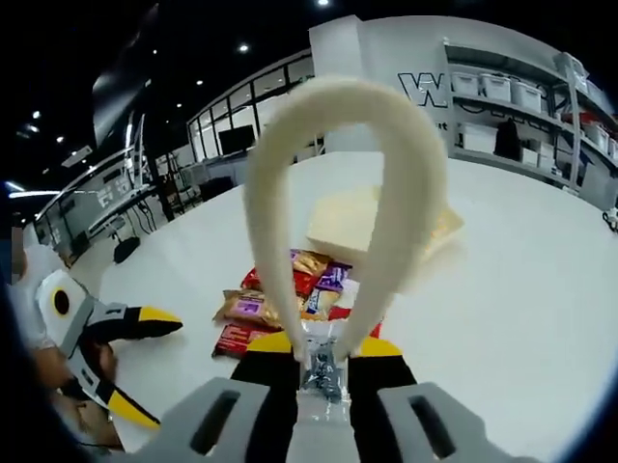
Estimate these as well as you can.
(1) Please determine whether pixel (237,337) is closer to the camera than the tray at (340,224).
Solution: Yes.
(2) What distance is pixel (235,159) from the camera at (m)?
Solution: 2.087 m.
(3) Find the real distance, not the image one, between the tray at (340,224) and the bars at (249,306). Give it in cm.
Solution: 17.6 cm.
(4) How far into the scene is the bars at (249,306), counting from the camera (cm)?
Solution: 16.6 cm.
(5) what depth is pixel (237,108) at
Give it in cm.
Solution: 357.8 cm.
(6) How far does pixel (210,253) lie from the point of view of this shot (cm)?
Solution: 29.3 cm.
